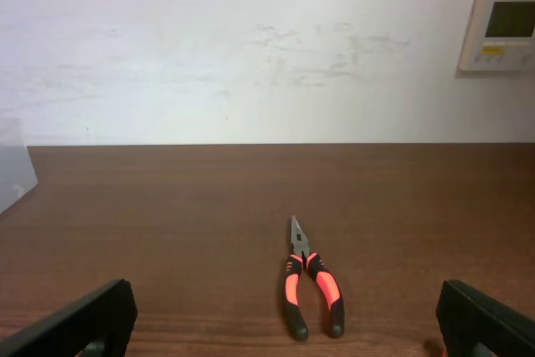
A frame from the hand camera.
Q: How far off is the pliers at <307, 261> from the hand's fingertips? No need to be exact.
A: Approximately 24cm.
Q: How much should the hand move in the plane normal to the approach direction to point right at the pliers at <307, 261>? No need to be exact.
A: 2cm to the right, 14cm down.
